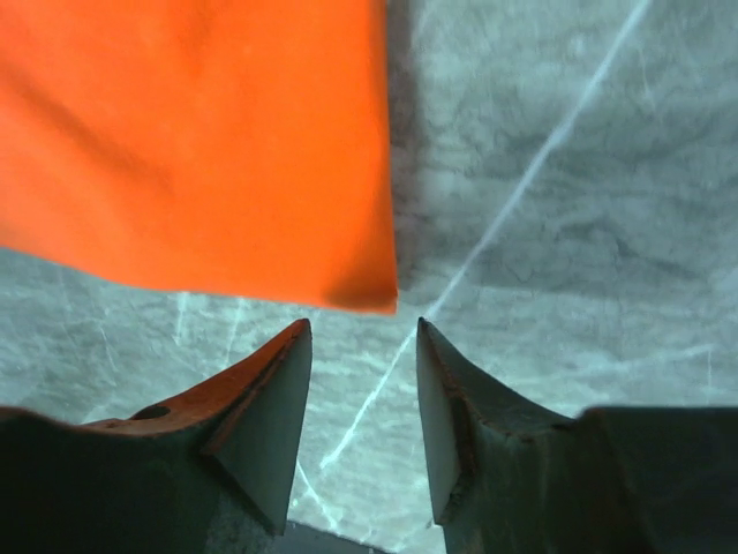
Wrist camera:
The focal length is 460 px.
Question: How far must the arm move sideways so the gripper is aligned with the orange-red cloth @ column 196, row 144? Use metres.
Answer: 0.052 m left

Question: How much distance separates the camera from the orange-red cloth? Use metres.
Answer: 0.141 m

